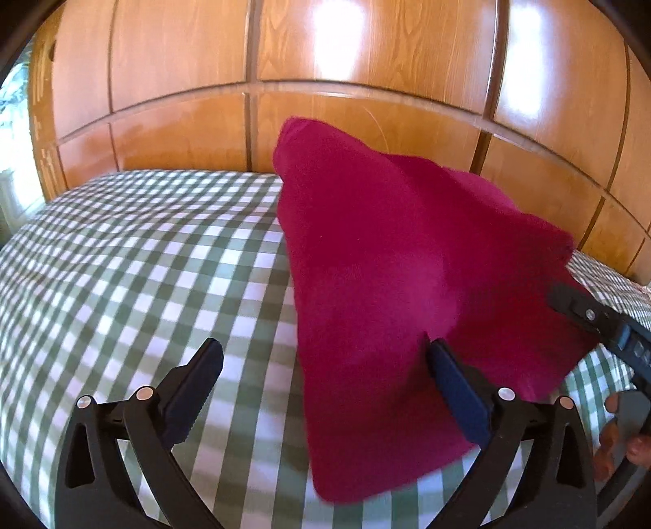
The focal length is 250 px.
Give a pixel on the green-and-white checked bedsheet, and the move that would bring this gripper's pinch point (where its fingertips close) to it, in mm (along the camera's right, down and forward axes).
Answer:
(143, 265), offset (-171, -41, 60)

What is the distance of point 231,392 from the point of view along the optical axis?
0.128 metres

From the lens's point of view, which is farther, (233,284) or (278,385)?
(233,284)

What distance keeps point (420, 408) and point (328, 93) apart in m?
0.404

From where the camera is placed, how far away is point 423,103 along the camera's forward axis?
30.4 centimetres

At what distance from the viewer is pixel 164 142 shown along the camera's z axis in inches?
14.97

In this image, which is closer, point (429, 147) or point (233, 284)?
point (233, 284)

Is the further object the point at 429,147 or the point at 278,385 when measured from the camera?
the point at 429,147

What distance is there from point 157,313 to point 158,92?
44.8 centimetres

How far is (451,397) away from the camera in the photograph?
0.081 metres

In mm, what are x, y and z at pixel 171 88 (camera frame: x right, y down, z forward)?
(-287, -343, 305)

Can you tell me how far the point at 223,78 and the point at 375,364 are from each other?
1.503ft

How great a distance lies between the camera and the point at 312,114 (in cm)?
34.2

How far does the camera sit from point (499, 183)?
0.357 metres

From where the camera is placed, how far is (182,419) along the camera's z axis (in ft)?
0.212

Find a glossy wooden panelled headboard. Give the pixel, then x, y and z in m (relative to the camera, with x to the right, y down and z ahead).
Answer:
(326, 81), at (0.001, -0.291, 0.304)

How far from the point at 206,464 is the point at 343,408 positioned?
0.274 ft

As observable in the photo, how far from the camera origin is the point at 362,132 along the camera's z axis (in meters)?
0.351

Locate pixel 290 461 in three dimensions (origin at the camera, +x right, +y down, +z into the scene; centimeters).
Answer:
(-1.8, 9.8, 10.2)

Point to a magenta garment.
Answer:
(391,285)
